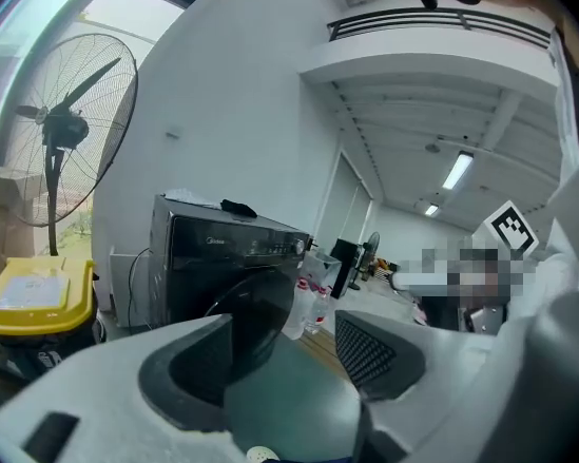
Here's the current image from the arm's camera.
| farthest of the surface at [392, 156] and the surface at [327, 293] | the surface at [392, 156] |
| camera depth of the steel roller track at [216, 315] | can't see any steel roller track |
